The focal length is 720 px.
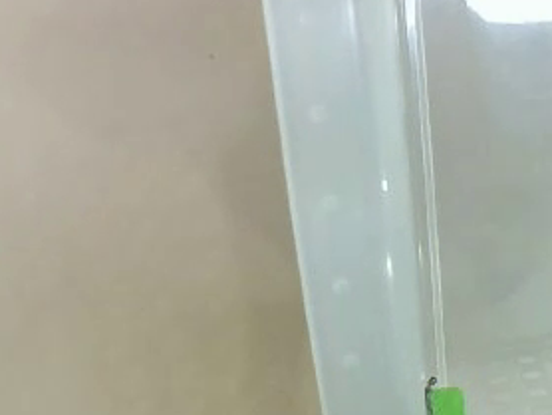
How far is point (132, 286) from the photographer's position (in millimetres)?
204

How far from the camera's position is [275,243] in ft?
0.625

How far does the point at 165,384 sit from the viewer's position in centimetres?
21.3

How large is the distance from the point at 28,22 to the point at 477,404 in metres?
0.170

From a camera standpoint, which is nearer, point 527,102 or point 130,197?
point 527,102

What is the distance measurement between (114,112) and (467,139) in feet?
0.301

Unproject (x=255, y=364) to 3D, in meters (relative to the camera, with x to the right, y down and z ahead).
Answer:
(-0.007, 0.045, 0.204)

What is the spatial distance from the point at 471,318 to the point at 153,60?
113mm

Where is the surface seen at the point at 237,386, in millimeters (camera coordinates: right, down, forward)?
(-12, 52, 208)

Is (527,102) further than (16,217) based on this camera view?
No

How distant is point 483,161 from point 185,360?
103 millimetres

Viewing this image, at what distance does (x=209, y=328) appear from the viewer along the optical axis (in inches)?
8.00

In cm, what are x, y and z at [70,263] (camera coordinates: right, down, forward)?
(-6.1, 1.6, 20.5)

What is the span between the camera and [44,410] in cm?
22.7

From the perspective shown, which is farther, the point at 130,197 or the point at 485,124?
the point at 130,197

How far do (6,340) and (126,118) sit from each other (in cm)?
8.8

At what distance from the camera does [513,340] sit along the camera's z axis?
189 mm

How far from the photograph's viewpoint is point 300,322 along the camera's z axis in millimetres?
197

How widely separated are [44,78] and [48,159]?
0.075 ft

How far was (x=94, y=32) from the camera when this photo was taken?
7.12 inches

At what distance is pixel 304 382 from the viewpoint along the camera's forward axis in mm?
203
